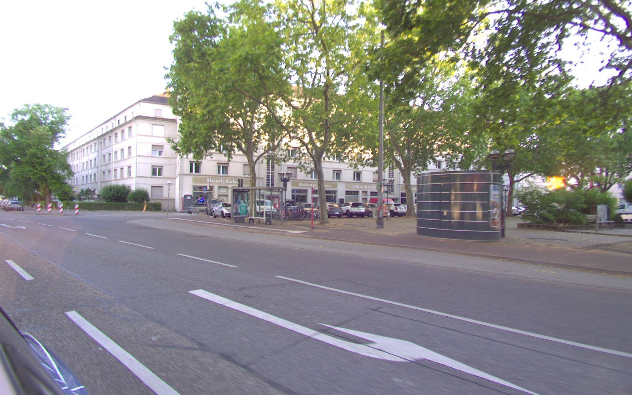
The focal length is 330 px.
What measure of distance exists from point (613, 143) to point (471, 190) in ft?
95.3

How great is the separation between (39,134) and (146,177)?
17794mm

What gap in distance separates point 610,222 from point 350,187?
1434 inches

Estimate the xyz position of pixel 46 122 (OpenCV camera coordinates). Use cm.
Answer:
(-4491, -1221, 5581)

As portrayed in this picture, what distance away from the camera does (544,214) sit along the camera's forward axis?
18647mm

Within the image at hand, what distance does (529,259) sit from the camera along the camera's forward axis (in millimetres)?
9651

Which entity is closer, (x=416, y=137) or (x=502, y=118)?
(x=502, y=118)

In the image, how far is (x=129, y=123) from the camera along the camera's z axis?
5020 cm

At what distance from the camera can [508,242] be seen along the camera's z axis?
42.5 ft

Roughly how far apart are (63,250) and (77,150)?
83058 millimetres

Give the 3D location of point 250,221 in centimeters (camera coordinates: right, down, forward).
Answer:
(-425, 172, 2316)

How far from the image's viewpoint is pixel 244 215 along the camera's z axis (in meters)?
23.9

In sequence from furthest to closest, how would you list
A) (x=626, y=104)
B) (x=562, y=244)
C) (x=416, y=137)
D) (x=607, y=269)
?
(x=416, y=137) → (x=626, y=104) → (x=562, y=244) → (x=607, y=269)

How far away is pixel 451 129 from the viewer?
1197 inches

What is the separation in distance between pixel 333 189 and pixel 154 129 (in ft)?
93.9

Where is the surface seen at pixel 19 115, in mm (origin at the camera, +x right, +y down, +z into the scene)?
(-45049, -12159, 50725)

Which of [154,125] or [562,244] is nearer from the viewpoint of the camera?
[562,244]

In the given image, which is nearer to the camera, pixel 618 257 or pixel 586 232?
pixel 618 257

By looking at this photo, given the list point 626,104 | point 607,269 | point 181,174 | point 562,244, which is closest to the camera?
point 607,269

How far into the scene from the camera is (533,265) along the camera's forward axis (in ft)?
29.7

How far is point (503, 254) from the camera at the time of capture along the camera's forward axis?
34.2 ft

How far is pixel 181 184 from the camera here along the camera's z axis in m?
42.2

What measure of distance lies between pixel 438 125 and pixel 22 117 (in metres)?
62.5
